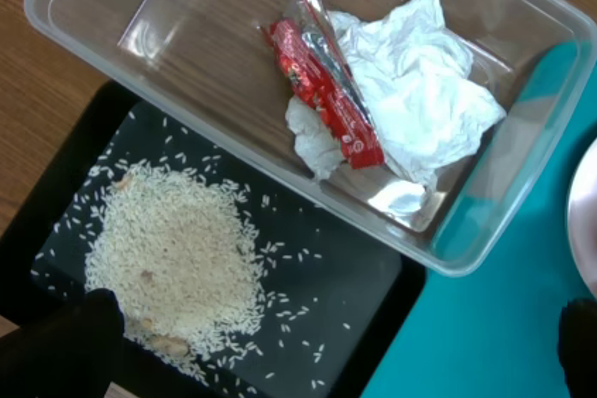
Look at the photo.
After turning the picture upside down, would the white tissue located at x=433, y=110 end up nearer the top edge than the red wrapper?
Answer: yes
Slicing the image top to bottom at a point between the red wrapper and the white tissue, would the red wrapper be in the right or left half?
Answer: left
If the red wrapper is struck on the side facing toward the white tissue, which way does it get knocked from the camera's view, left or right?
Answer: left
